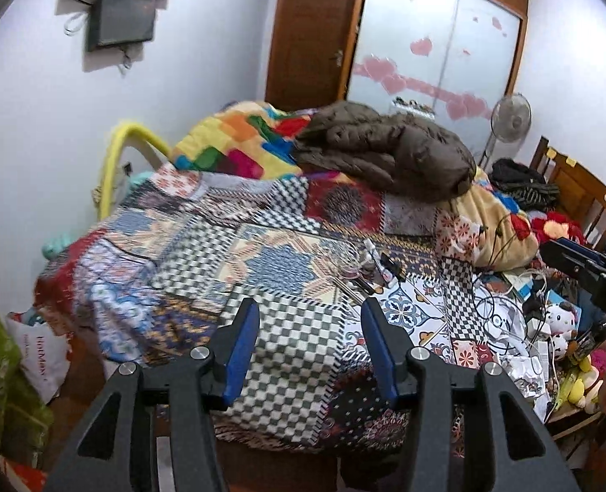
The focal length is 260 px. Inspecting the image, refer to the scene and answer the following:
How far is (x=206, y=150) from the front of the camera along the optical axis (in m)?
0.766

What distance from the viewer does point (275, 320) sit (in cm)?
39.5

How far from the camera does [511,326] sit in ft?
1.634

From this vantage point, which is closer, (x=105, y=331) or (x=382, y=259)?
(x=105, y=331)

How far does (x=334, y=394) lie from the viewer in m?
0.352

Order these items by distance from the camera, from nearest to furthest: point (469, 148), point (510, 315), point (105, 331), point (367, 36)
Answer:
point (105, 331) < point (510, 315) < point (367, 36) < point (469, 148)

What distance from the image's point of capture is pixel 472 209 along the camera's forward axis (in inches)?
26.05

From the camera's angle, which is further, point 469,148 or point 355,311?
point 469,148

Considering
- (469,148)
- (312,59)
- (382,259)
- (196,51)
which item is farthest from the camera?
(312,59)

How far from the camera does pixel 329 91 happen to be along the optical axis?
8.017ft

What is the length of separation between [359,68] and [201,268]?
210.7 cm

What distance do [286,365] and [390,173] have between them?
0.512 metres

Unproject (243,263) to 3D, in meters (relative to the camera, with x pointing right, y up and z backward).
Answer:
(-0.114, -0.034, -0.480)

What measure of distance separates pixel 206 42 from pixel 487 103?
95.71 inches

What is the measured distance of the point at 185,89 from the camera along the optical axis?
1.390 meters

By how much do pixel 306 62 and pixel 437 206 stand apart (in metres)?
2.524

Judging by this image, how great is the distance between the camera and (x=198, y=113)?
1650mm

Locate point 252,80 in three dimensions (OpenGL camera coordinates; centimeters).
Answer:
(-57.0, 180.4, -233.4)

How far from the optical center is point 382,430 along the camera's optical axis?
12.99 inches

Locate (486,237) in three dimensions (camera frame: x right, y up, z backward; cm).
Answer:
(55.5, 2.4, -63.3)

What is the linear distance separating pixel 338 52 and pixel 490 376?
2.958 meters

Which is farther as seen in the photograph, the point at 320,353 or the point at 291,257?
the point at 291,257

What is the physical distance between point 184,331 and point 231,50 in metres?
2.321
